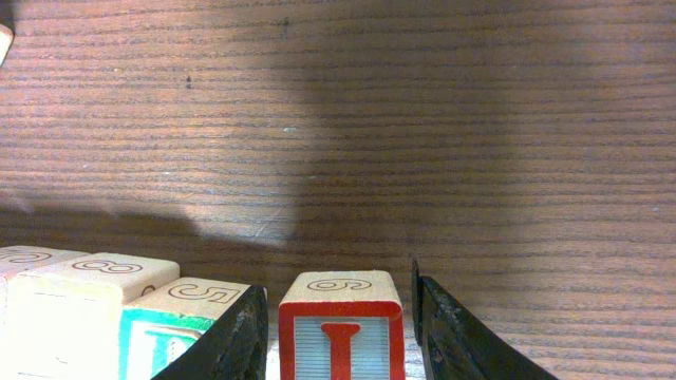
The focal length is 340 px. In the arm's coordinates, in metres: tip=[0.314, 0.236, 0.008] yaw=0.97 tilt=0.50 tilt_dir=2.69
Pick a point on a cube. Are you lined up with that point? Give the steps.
Cube: at (341, 321)
Spot straight below the gripper: (334, 314)
Error right in the image ≈ 0.003 m
Error up in the image ≈ 0.003 m
Image right, in the arm's axes = (cos(yaw), sin(yaw)) = (cos(0.97), sin(0.97)) = (0.565, 0.825)
Image up, in the arm's axes = (-sin(yaw), cos(yaw)) = (-0.825, 0.565)
Move = error right * image right + error up * image up = 0.003 * (0.565, 0.825) + 0.003 * (-0.825, 0.565) = (-0.001, 0.004) m
New position = tip + move = (0.314, 0.236) + (-0.001, 0.004) = (0.313, 0.240) m
Length of the move = sqrt((-0.001)^2 + 0.004^2) = 0.004 m
Lined up (within 0.02 m)? 0.004 < 0.02, so yes
